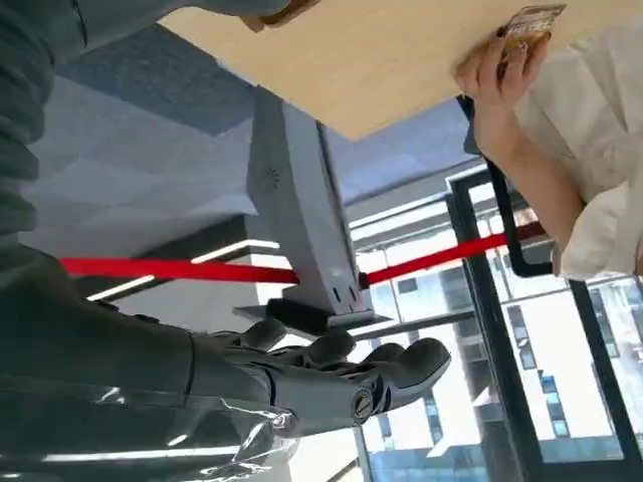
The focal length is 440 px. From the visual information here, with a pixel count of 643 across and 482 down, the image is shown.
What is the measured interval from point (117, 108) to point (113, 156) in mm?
417

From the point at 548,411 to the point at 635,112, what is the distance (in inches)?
113.05

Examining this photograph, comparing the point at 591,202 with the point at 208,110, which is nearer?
the point at 591,202

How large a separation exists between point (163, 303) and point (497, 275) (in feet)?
8.869

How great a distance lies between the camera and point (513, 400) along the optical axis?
300.1 cm

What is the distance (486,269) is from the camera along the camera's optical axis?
127.20 inches

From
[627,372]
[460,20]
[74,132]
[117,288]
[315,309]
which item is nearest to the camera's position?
[460,20]

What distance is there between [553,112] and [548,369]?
109.97 inches

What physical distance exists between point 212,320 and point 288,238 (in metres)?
2.262

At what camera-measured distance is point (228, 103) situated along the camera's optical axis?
185.5 centimetres

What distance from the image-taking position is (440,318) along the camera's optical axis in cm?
360.0

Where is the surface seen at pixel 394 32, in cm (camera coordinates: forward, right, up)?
(43.8, 7.4, 21.1)

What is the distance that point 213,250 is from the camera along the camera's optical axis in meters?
3.467

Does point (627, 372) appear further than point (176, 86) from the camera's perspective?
Yes

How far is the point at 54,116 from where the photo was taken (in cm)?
169.6

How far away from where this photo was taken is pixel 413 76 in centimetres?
52.6

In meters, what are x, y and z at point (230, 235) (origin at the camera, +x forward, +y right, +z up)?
(3.400, -0.705, 0.043)

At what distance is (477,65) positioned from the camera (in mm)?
492

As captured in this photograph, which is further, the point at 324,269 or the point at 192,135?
the point at 192,135

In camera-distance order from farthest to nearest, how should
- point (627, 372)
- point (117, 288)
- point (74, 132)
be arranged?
point (117, 288) > point (627, 372) > point (74, 132)

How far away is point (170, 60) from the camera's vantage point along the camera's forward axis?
1.516 m

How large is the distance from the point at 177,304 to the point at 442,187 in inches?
91.92

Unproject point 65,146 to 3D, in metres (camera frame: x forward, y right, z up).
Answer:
(1.914, -1.118, 0.416)
